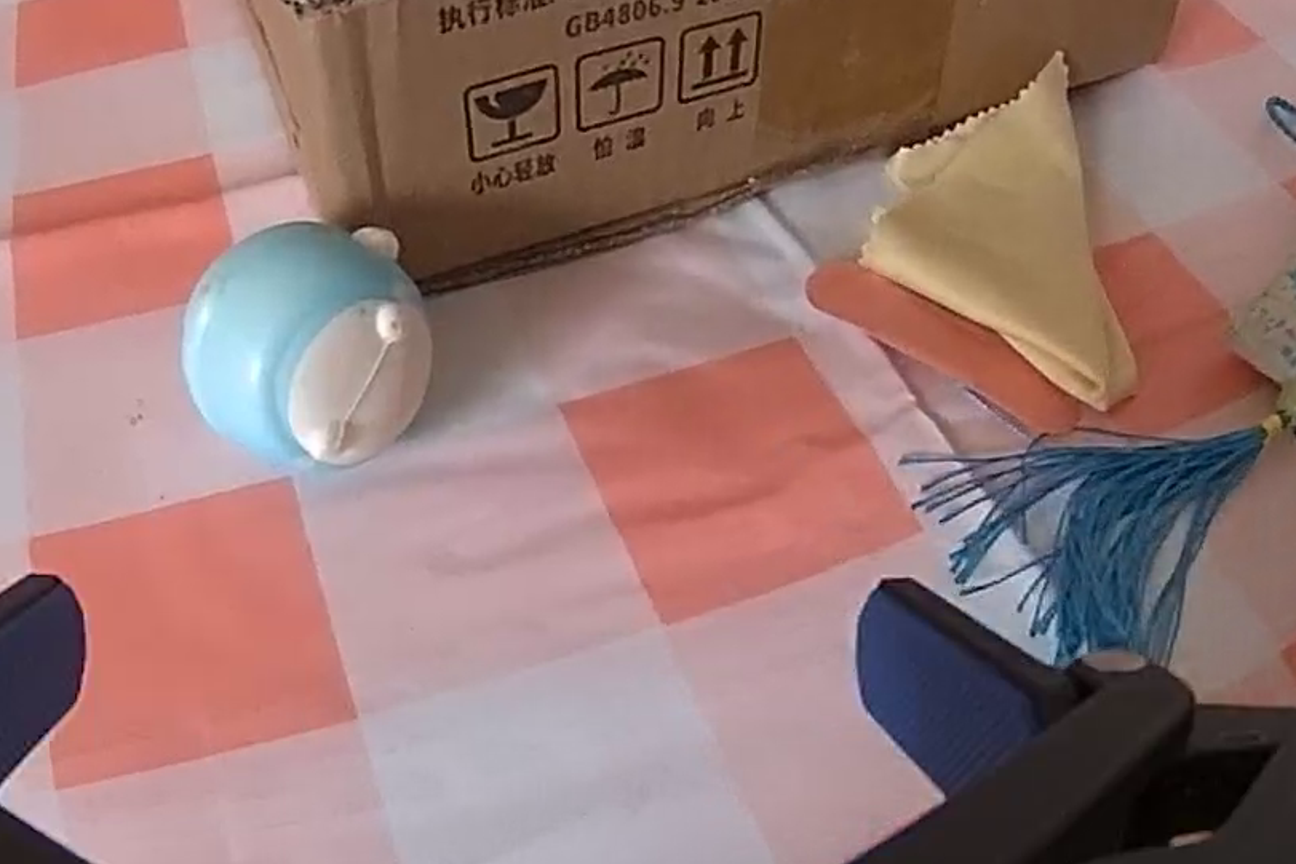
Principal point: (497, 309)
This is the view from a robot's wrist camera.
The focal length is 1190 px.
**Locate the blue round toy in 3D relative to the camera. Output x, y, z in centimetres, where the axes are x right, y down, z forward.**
(-2.9, 0.4, 20.5)

